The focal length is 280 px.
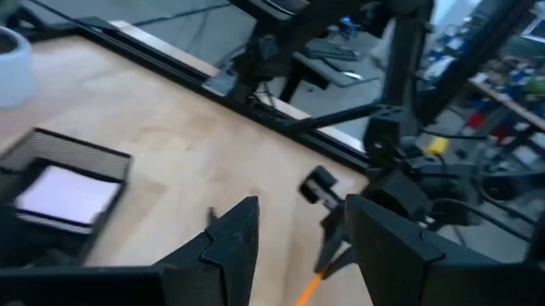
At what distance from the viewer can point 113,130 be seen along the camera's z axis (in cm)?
41.4

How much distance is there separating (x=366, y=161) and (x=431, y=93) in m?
0.21

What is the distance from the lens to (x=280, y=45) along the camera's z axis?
52.9 cm

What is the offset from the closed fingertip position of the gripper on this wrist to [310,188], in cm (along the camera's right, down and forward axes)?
(3.7, 2.4, 25.5)

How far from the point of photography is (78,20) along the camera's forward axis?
578 millimetres

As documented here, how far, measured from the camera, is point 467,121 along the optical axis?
4607 millimetres

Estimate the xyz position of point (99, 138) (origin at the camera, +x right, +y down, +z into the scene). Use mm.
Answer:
(-250, -26, 391)

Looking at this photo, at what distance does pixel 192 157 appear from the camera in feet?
1.45

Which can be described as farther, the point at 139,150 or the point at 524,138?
the point at 524,138

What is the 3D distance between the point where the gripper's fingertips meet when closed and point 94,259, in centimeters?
26.0

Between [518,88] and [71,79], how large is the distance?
5415 millimetres

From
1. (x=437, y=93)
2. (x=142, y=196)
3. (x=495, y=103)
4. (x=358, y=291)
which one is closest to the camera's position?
(x=142, y=196)

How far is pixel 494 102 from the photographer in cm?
410.9

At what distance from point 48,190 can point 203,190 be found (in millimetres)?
177

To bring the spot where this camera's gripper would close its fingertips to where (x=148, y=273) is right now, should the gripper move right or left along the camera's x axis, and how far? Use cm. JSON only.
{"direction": "left", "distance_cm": 2.6}

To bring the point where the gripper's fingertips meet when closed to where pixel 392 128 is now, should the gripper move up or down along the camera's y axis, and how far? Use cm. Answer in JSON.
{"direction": "up", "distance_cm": 5.5}

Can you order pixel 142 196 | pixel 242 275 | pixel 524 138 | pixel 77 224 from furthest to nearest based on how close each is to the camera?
pixel 524 138 > pixel 142 196 > pixel 77 224 > pixel 242 275

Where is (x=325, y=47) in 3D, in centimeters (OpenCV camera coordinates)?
(22.1, -47.2, 119.1)

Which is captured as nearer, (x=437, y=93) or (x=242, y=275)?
(x=242, y=275)

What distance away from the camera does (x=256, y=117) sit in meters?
0.62

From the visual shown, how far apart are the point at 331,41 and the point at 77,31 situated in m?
1.09

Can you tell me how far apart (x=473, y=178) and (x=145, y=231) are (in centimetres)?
39.0

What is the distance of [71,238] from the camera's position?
263mm

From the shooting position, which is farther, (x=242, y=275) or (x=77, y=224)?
(x=77, y=224)

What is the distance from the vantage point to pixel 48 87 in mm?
421

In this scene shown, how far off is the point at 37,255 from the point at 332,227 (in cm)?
29.6

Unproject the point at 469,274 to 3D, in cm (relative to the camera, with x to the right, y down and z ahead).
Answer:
(3.3, 2.0, 4.6)
